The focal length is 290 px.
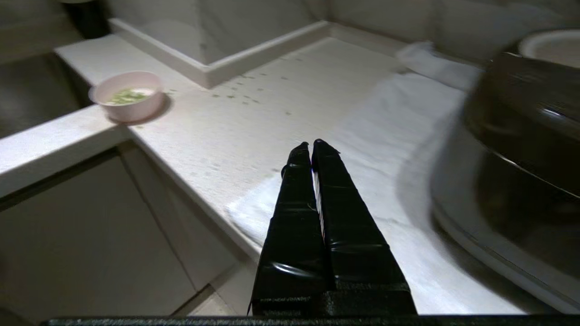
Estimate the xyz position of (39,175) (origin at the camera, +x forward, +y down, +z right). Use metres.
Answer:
(0.482, 0.016, -0.417)

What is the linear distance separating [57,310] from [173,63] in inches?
24.08

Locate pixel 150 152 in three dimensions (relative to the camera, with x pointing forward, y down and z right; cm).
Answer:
(50.1, -2.4, -24.1)

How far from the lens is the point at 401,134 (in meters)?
0.494

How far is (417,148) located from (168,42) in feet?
1.922

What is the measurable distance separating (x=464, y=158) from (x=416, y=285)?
0.480ft

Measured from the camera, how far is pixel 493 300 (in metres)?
0.295

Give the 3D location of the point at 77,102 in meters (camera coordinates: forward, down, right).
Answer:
(0.880, -0.194, -0.646)

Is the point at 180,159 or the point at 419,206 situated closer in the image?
the point at 419,206

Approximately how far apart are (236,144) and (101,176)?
11.78 inches

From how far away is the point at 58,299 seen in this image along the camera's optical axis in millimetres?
633

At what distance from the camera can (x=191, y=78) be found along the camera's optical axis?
64.4 centimetres

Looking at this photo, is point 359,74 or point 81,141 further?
point 359,74

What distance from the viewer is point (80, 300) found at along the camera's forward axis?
0.678 metres

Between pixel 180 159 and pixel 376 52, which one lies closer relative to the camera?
pixel 180 159

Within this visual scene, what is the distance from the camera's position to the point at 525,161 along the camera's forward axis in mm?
211

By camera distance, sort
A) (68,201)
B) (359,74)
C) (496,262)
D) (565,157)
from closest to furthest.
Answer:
(565,157)
(496,262)
(68,201)
(359,74)

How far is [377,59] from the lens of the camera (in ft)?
2.330

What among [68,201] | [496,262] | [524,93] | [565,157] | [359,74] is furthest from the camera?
[359,74]

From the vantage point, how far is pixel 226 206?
396mm

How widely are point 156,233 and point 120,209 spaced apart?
0.471 ft

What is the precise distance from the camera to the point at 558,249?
22.3 centimetres

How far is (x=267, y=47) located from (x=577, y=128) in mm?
612
